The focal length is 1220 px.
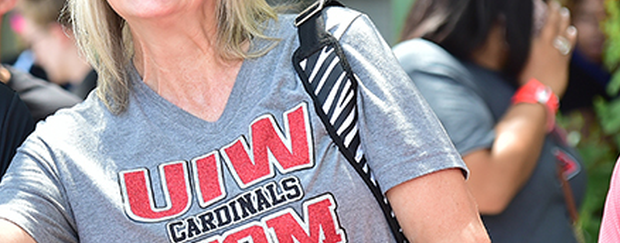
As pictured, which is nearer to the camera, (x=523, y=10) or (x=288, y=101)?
(x=288, y=101)

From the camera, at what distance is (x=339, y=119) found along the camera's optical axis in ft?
7.49

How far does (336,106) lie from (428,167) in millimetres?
203

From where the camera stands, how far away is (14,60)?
6.72 m

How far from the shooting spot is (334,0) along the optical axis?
8.47 ft

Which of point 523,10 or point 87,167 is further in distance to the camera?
point 523,10

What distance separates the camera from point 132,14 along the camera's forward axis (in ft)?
7.72

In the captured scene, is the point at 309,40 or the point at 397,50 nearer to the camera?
the point at 309,40

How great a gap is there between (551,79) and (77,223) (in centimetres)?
183

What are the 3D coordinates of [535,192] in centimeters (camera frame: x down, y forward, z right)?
(20, 351, 63)

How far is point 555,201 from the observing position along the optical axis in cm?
356

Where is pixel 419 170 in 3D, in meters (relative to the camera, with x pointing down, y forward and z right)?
(0.09, 2.24, 0.20)

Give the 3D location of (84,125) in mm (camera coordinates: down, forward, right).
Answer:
(7, 2383, -445)

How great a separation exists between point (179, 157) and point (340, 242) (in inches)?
13.5

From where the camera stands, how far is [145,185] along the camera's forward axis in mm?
2278

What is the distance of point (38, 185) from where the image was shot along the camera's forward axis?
229cm

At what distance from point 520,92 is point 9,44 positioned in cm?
439

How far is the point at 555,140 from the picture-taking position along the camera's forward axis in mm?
4019

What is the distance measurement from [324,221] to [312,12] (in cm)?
45

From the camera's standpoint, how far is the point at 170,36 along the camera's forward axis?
2.40 m

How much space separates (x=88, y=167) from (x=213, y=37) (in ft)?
1.18
